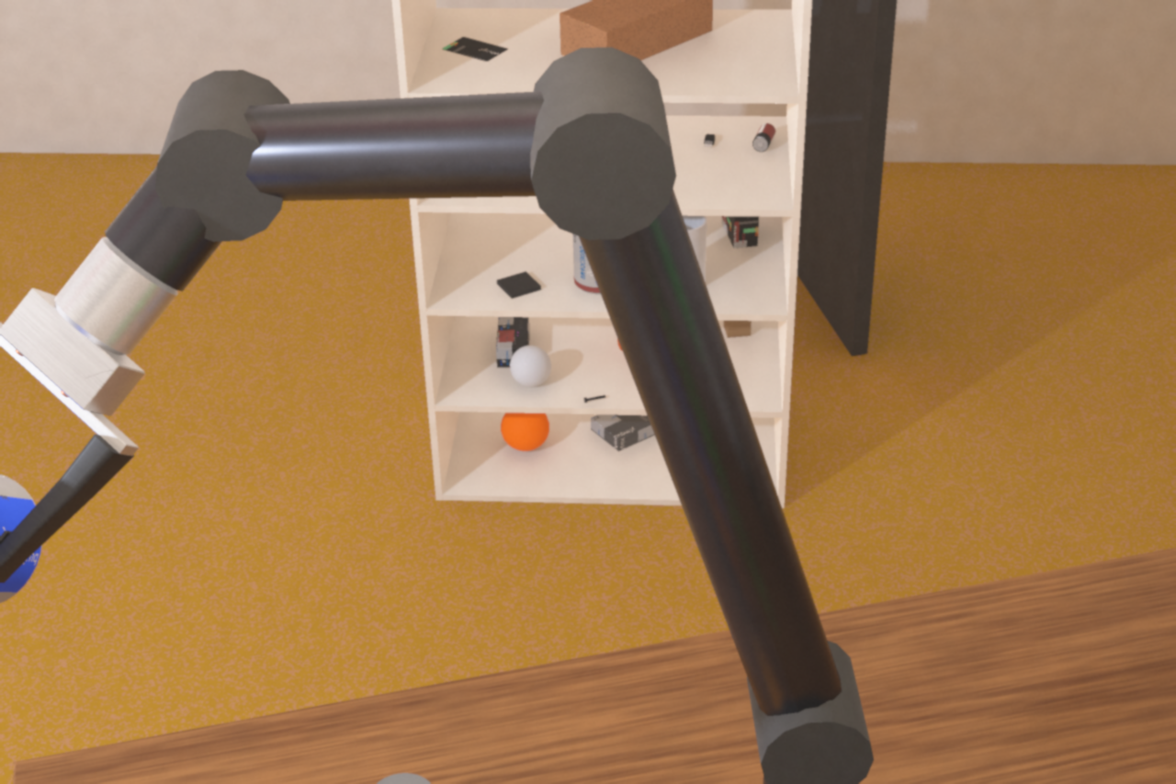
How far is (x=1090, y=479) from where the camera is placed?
2.958 meters

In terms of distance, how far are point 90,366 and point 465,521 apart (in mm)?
2024

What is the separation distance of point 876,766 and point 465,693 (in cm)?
29.3

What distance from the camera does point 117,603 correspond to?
2.751 metres

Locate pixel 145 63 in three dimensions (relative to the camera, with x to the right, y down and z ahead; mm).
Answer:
(-970, -720, 3881)

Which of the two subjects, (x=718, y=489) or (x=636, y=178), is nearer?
(x=636, y=178)

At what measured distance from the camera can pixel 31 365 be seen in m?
0.905

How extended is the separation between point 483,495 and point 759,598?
2025 mm

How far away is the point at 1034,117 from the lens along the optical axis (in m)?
3.823

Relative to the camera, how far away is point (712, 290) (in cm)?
276.2

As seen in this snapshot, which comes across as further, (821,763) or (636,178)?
(821,763)

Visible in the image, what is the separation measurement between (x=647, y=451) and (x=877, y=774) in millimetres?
1848

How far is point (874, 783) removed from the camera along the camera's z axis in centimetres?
118.4

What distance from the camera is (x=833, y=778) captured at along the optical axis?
3.277 feet

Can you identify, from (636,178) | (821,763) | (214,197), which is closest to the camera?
(636,178)

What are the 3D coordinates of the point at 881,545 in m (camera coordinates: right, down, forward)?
(0.469, 0.246, 2.828)

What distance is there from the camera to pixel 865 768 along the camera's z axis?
99.5 centimetres

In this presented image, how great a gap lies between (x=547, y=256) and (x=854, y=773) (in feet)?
6.311

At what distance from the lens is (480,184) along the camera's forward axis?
32.14 inches

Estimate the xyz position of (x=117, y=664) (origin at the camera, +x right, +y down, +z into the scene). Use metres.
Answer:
(-0.702, 0.406, 2.639)

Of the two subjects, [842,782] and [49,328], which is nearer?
[49,328]

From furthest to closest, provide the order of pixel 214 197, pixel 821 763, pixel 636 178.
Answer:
pixel 821 763, pixel 214 197, pixel 636 178

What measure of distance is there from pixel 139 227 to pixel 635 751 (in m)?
0.531
